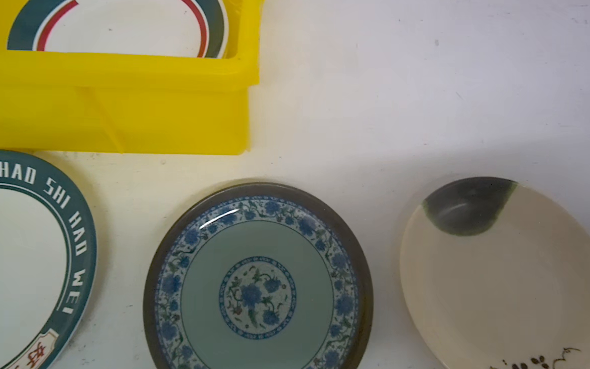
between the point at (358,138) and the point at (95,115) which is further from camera point at (358,138)
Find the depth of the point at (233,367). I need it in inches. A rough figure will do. 8
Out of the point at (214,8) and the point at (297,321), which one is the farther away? point at (214,8)
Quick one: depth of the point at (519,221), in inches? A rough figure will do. 10
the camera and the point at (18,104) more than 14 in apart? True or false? False
